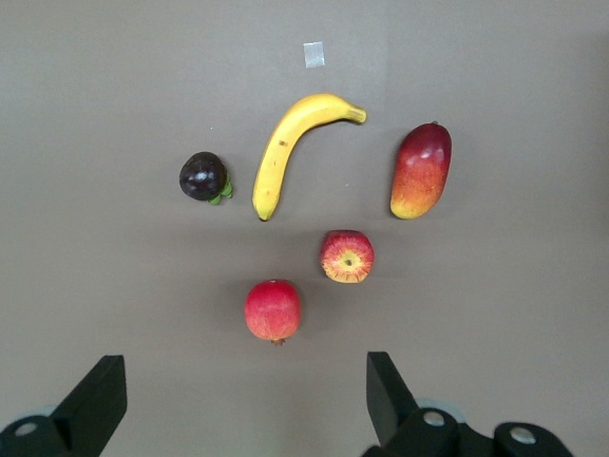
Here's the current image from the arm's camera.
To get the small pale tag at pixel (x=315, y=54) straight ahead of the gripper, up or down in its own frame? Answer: up
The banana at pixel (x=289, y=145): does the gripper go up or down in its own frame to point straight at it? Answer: up
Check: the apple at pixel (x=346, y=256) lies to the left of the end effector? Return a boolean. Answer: false
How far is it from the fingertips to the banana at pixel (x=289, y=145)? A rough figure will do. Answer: approximately 0.37 m
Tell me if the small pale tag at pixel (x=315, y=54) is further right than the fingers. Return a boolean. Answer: true
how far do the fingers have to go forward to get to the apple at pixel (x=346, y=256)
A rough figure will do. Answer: approximately 0.34 m
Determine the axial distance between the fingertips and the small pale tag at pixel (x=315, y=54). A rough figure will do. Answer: approximately 0.37 m
